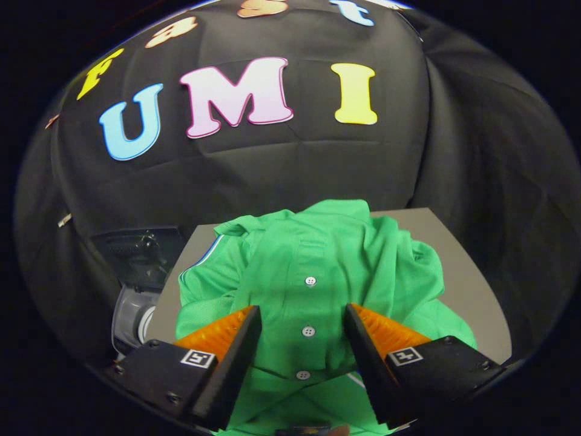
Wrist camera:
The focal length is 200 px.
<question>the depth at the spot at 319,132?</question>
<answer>Approx. 24.6 inches.</answer>
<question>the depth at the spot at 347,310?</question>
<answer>Approx. 4.8 inches.</answer>
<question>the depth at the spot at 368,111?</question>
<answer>Approx. 22.3 inches.</answer>
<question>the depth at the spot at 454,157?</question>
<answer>Approx. 19.3 inches.</answer>
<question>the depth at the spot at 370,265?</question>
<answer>Approx. 6.2 inches.</answer>
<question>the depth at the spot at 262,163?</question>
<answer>Approx. 26.3 inches.</answer>
